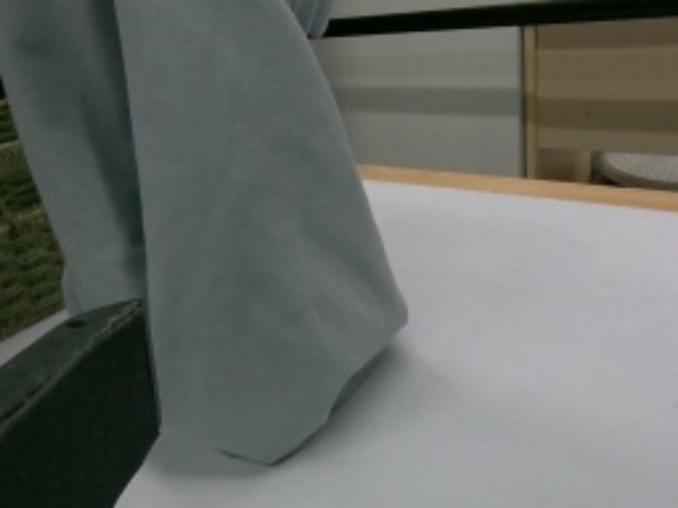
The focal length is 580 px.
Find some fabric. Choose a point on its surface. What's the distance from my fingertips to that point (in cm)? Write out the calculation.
Where the fingertips would meet: pixel (428, 313), depth ~ 11.2 cm
Fabric: pixel (178, 123), depth ~ 22.4 cm
Ahead = object depth - fingertip depth = 22.4 - 11.2 = 11.2 cm
Right of the fingertips ~ -8.9 cm
Down from the fingertips ~ -6.8 cm
Distance = sqrt(ahead**2 + right**2 + down**2) = sqrt(11.2**2 + (-8.9)**2 + (-6.8)**2) = 15.8 cm
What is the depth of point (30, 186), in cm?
38.6
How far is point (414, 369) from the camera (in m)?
0.30
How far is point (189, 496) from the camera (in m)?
0.25
